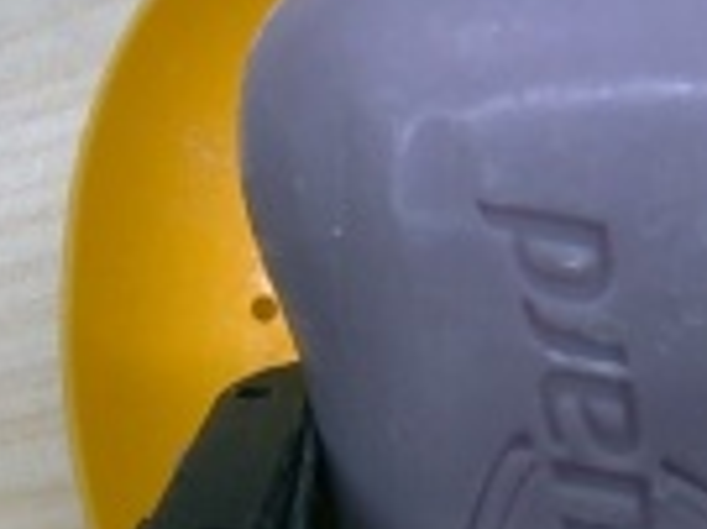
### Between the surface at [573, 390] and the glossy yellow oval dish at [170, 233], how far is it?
0.098 metres

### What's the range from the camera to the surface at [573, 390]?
0.069 metres

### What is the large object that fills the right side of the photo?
It appears to be a greyish-purple bar of soap with raised or engraved lettering.

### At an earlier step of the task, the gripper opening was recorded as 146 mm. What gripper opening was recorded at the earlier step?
146 mm

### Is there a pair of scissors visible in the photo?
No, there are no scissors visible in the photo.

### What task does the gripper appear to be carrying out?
The gripper appears to be picking up or placing a bar of soap at a dish.

